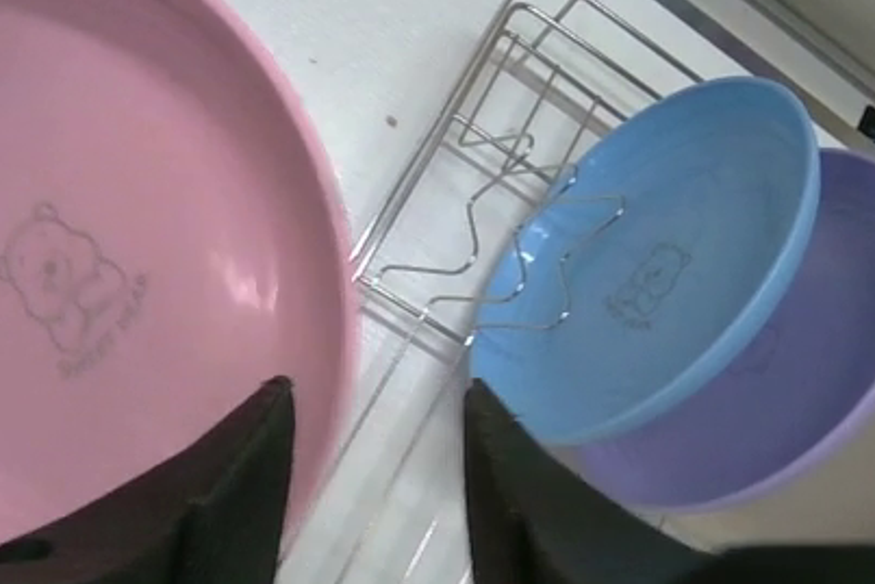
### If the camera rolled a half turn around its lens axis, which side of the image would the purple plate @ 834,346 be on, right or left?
left

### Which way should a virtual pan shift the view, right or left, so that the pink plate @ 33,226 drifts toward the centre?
left

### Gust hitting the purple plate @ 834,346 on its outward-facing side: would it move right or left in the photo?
left

